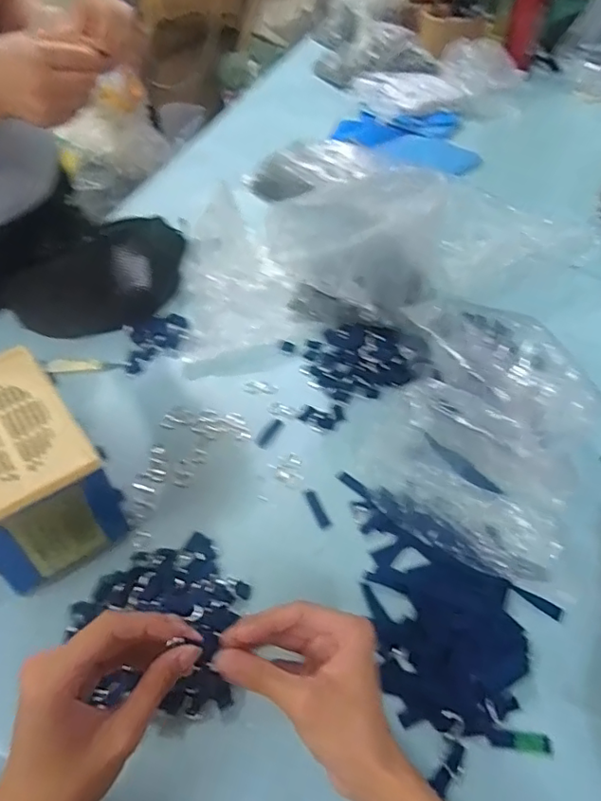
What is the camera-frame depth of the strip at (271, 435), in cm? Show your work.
Opposite edges: (280, 419), (258, 447)
Physical size across the line of sight ≈ 4.0 cm
Size in pixels = √((280 − 258)² + (447 − 419)²) = 36 px
Focal length ≈ 560 px
Depth = focal length × physical size ÷ size in pixels = 560 × 4.0 ÷ 36 = 62.2 cm
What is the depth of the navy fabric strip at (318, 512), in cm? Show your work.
Opposite edges: (306, 490), (327, 529)
Physical size across the line of sight ≈ 4.4 cm
Size in pixels = √((327 − 306)² + (529 − 490)²) = 44 px
Depth = focal length × physical size ÷ size in pixels = 560 × 4.4 ÷ 44 = 56.0 cm
